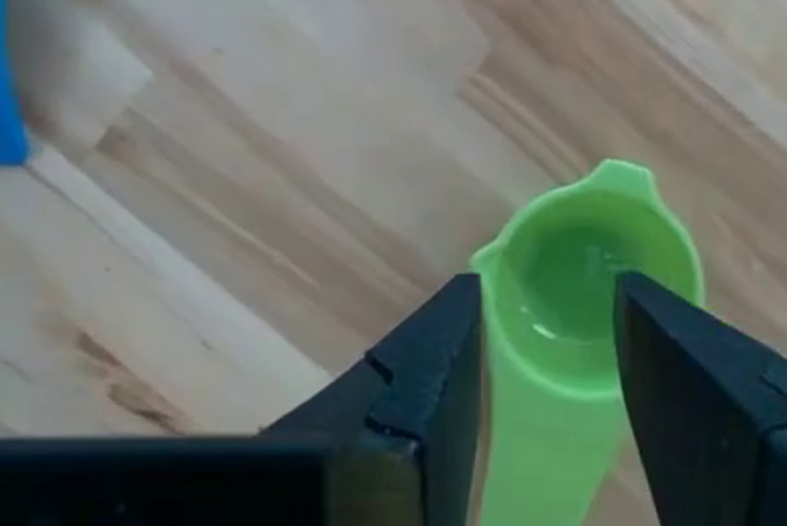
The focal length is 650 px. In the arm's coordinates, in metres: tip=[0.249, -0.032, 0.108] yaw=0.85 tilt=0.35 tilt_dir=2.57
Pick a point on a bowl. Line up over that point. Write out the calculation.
Bowl: pixel (586, 297)
Going straight down, the gripper lands at: (541, 240)
Offset right in the picture: about 0.016 m
Offset up in the picture: about -0.021 m
Picture right, in the arm's axes = (cos(yaw), sin(yaw)) = (cos(0.85), sin(0.85)) = (0.660, 0.751)
Picture up, in the arm's axes = (-sin(yaw), cos(yaw)) = (-0.751, 0.660)
Move = offset right * picture right + offset up * picture up = 0.016 * (0.660, 0.751) + (-0.021) * (-0.751, 0.660) = (0.026, -0.002) m
Goal = tip + move = (0.249, -0.032) + (0.026, -0.002) = (0.275, -0.034) m
Length of the move = sqrt(0.026^2 + (-0.002)^2) = 0.026 m
Lined up already (within 0.02 m)? 0.026 >= 0.02, so no
